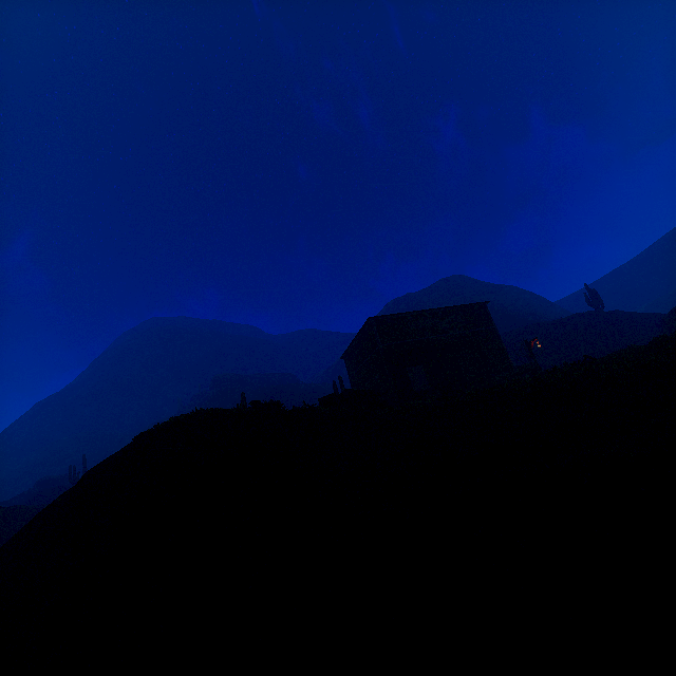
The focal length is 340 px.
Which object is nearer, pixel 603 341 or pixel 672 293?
pixel 603 341

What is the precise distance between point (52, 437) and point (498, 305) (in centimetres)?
9557

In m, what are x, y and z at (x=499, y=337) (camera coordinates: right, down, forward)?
(12.43, -0.04, 26.08)

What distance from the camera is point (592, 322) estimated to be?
3772 cm

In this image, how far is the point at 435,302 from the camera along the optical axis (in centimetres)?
6544

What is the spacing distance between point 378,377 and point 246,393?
122 ft

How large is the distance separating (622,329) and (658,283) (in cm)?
6158

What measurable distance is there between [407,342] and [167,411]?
72774mm

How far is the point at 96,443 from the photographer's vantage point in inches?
2461

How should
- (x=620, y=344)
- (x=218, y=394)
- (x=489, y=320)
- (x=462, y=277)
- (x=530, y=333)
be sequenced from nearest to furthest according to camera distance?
(x=489, y=320) < (x=620, y=344) < (x=530, y=333) < (x=218, y=394) < (x=462, y=277)

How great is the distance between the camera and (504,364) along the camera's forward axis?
82.6 ft

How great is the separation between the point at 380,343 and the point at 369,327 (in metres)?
1.78

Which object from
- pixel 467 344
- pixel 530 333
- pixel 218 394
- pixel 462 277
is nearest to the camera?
pixel 467 344

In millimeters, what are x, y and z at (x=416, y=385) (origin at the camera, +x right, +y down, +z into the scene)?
(7388, 4413, 31734)

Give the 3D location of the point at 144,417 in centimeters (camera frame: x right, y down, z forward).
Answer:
(-4487, 1846, 7825)

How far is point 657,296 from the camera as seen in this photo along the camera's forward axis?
76438 millimetres

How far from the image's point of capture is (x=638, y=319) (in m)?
38.2

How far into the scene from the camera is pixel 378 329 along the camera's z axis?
23891 millimetres

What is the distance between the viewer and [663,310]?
2376 inches

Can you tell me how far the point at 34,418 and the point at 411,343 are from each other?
97011 millimetres

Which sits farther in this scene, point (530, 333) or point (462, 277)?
point (462, 277)

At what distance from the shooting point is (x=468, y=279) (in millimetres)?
75750

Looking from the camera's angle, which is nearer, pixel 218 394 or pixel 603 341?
pixel 603 341
